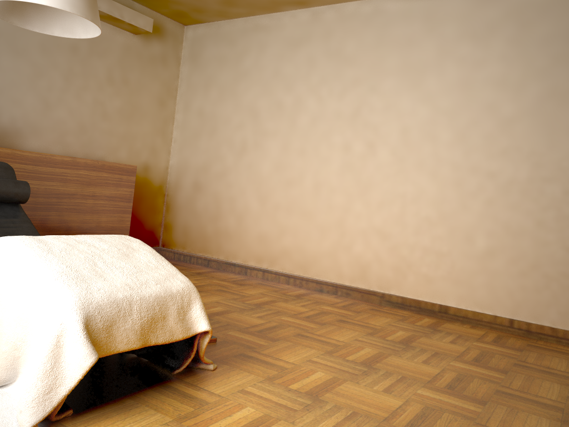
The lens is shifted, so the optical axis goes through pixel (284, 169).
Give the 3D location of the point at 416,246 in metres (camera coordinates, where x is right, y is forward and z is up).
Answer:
(0.99, 3.69, -0.58)

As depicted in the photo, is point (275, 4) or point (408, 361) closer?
point (408, 361)

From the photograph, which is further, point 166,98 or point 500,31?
point 166,98

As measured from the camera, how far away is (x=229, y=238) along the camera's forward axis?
4.67 m

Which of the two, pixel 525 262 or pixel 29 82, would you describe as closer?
pixel 525 262

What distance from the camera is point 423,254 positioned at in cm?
366

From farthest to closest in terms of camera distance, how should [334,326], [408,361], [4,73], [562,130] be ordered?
[4,73], [562,130], [334,326], [408,361]

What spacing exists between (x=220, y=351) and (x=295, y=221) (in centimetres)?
205

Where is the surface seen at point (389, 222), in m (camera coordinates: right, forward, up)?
(0.82, 3.83, -0.41)

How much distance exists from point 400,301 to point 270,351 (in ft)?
5.31

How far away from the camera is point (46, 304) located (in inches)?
61.8

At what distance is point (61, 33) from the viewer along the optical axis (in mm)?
2336

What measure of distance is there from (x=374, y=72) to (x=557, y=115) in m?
1.38

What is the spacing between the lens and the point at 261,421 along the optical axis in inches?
65.2

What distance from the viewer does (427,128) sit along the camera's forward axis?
3.74 metres

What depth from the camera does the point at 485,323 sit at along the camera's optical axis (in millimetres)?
3377

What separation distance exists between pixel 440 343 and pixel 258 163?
2.33 m

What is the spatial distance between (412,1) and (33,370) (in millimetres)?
3574

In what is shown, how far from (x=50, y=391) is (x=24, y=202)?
5.14 ft

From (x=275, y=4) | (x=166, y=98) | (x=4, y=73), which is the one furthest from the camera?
(x=166, y=98)

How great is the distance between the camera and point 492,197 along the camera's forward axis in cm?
344

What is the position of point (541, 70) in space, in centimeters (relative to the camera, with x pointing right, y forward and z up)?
(175, 335, 67)

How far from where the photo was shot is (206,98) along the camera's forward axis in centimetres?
502
